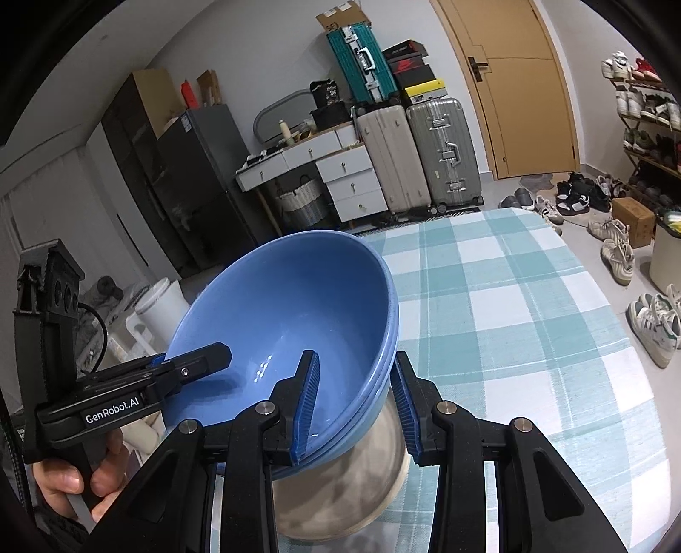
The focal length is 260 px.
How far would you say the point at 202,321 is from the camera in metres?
0.205

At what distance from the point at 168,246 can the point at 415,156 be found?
2.930 meters

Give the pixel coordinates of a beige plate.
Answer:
(361,481)

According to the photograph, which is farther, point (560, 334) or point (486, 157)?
point (486, 157)

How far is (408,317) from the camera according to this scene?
1.314 feet

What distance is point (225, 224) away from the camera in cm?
216.6

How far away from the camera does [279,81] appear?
1.727 m

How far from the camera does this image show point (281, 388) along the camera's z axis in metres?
0.089

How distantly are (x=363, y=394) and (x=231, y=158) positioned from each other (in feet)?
8.306

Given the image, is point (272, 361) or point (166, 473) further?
point (272, 361)

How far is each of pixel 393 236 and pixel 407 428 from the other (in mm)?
594

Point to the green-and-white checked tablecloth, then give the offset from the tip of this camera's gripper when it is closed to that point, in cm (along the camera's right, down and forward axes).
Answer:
(510, 306), offset (23.3, -1.5, 20.4)

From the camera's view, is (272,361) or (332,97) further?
(332,97)

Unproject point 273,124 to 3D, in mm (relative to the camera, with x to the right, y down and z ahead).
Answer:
(-722, -1542, 1950)

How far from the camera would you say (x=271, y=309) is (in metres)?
0.236

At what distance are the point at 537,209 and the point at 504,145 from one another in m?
0.986

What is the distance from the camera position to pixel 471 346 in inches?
12.29

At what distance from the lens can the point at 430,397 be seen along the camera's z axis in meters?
0.085

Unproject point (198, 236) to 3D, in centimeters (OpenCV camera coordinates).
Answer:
(-168.2, -60.7, 242.9)
